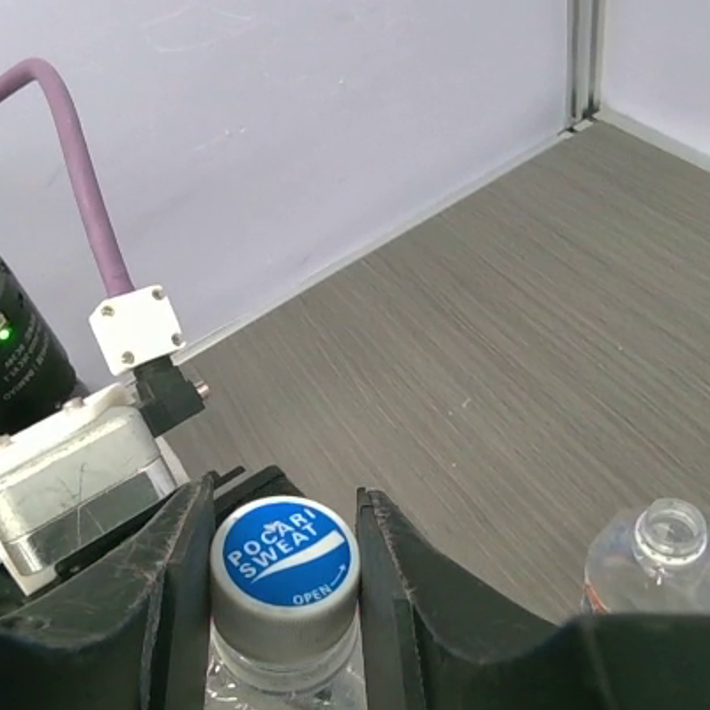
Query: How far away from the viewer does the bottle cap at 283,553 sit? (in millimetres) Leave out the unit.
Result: 128
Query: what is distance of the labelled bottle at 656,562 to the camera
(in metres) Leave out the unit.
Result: 0.328
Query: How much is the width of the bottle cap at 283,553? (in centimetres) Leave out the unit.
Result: 2.6
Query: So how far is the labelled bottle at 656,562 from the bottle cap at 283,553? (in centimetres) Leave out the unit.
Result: 26.7
